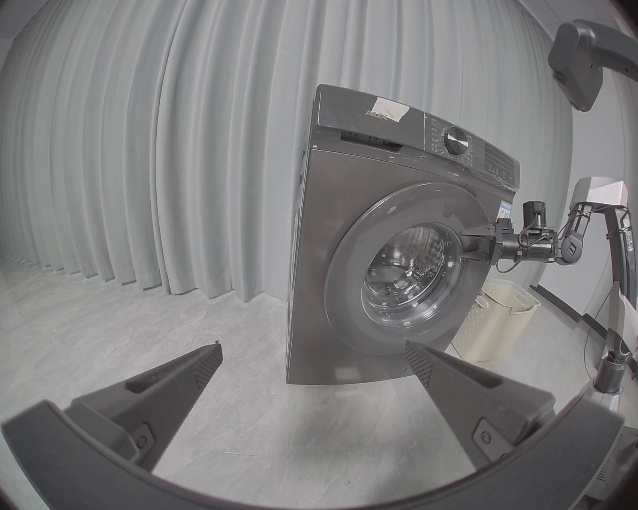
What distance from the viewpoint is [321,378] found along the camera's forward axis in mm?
592

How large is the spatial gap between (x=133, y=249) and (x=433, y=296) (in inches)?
52.12

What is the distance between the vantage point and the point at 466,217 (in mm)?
389

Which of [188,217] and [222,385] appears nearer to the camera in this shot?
[222,385]

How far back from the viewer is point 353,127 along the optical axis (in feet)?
0.972

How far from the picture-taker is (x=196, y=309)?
2.805 feet

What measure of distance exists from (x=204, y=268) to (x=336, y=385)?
0.784m

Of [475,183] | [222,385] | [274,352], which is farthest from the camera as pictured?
[274,352]

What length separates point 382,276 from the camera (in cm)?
62.6

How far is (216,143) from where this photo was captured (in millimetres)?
688

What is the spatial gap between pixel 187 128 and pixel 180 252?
23.63 inches

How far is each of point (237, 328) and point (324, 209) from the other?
0.714 m

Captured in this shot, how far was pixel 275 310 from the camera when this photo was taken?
3.175 feet

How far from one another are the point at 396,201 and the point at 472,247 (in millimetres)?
297

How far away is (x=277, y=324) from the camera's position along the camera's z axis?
2.882ft

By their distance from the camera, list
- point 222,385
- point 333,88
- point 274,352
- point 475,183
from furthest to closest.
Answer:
1. point 274,352
2. point 222,385
3. point 475,183
4. point 333,88

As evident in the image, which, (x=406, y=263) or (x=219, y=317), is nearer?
(x=406, y=263)

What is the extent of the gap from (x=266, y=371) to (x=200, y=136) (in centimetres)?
96.0

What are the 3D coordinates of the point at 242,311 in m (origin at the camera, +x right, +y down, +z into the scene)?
(-0.377, 0.286, 0.911)

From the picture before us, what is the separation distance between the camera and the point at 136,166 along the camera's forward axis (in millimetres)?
627

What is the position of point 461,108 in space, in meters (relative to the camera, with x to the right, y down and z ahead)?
(0.754, -0.751, 0.721)

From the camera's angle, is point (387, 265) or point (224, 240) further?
point (224, 240)

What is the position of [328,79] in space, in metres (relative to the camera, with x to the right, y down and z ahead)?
(0.049, -0.728, 0.631)
